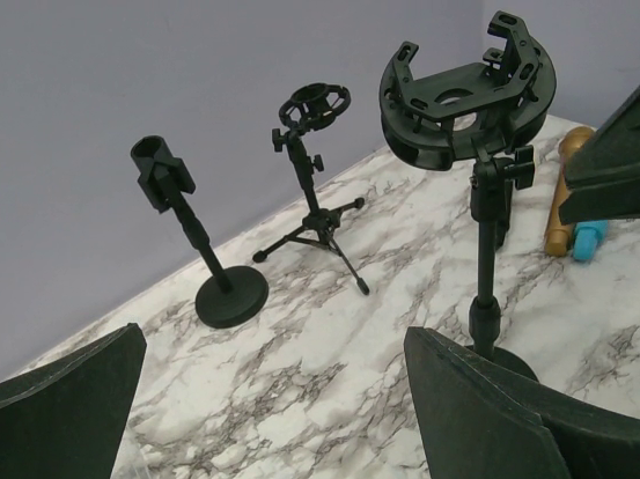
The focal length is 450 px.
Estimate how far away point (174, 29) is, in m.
0.567
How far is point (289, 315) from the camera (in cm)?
61.0
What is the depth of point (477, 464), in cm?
9.2
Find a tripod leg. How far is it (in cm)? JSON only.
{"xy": [360, 282], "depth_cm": 59.8}
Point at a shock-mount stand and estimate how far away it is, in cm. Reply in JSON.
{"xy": [320, 112], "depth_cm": 58.5}
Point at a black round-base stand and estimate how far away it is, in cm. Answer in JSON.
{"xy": [221, 309], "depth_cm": 63.3}
